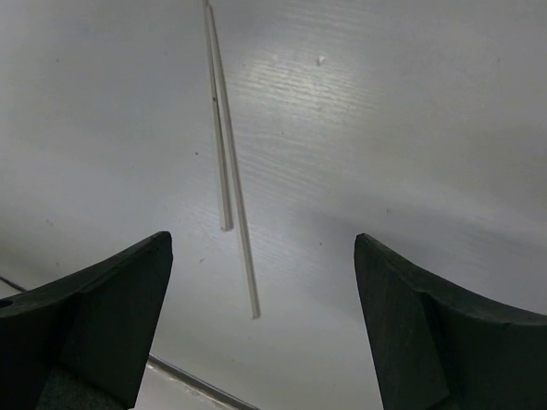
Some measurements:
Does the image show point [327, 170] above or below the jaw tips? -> Above
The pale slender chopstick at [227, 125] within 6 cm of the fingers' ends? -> No
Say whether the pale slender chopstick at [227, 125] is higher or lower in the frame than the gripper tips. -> Higher
